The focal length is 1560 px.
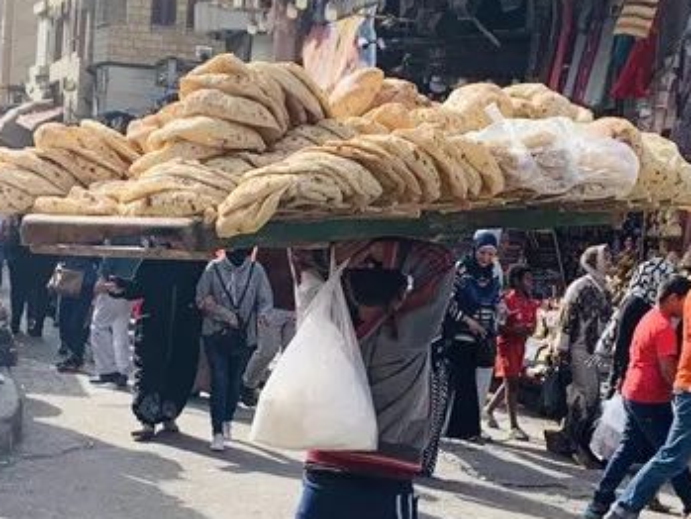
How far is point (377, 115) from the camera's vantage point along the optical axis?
16.8 ft

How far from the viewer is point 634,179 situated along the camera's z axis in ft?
16.2

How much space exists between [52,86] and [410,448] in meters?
46.9

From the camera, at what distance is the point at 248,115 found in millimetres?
4755

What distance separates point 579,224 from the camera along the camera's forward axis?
523 cm

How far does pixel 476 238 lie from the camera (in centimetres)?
1203

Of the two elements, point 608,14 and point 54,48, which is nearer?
point 608,14

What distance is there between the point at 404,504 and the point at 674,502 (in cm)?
602

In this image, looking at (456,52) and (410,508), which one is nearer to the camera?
(410,508)

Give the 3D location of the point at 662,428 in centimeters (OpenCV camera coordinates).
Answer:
(186, 100, 912)

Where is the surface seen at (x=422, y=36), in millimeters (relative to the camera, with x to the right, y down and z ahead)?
(760, -2187, 15372)

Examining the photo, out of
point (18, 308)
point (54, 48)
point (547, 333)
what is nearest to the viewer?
point (547, 333)

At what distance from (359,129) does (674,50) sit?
25.8ft

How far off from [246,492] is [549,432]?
10.6 ft

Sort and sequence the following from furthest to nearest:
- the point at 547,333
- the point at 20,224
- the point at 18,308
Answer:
the point at 18,308 > the point at 547,333 > the point at 20,224

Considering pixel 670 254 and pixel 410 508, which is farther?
pixel 670 254

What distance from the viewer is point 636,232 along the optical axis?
43.6 ft

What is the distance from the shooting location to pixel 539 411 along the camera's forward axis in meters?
13.9

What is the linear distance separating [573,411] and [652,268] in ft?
4.10

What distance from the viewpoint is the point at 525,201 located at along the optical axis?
4.88m

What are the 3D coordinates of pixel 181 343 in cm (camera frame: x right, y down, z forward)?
(-117, 60, 1114)

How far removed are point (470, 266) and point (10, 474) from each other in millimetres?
4030

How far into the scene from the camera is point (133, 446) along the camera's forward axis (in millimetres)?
10775
